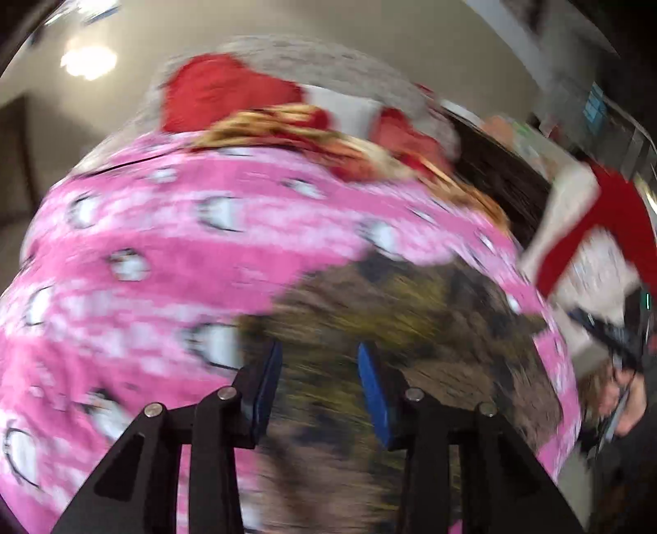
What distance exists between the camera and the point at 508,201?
3.025 feet

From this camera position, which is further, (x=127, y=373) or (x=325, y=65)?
(x=325, y=65)

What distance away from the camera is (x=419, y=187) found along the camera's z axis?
466 millimetres

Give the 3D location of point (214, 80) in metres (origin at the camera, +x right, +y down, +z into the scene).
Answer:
(-0.299, -0.582, 0.512)

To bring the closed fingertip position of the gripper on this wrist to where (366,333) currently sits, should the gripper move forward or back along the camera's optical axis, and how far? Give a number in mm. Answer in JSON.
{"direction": "forward", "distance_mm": 93}

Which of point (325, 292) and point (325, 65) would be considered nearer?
point (325, 292)

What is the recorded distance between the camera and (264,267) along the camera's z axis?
250mm

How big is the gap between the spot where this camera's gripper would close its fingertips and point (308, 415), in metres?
0.073

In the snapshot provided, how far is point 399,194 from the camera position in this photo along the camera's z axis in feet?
1.296

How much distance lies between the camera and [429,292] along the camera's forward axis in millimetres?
280

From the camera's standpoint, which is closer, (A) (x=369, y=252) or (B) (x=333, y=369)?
(B) (x=333, y=369)

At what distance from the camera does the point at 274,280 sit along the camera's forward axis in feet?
0.814

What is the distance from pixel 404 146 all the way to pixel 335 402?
924 millimetres

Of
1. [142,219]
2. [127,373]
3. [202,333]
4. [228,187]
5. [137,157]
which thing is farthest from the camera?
[137,157]

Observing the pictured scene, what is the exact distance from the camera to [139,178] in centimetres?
23.2

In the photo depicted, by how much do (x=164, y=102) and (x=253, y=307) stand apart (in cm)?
80.7

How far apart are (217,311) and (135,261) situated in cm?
9.7

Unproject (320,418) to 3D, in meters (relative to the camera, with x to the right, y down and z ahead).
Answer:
(0.002, 0.102, 0.166)

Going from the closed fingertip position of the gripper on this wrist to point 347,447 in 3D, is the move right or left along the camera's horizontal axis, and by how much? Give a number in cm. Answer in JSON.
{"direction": "right", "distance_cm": 2.2}

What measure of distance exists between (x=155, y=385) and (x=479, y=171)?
148.0 cm

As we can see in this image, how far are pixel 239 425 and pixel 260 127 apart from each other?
1.234 ft

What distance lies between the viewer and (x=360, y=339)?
0.713ft

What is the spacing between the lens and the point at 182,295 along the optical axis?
0.195 m

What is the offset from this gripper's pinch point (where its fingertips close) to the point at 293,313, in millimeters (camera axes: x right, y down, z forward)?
(-21, -6, 86)

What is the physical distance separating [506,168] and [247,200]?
4.135 ft

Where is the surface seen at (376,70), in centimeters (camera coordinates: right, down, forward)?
(23.0, -82.1, 70.3)

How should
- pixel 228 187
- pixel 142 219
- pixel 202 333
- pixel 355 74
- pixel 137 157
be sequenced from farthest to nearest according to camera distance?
pixel 355 74
pixel 137 157
pixel 228 187
pixel 142 219
pixel 202 333
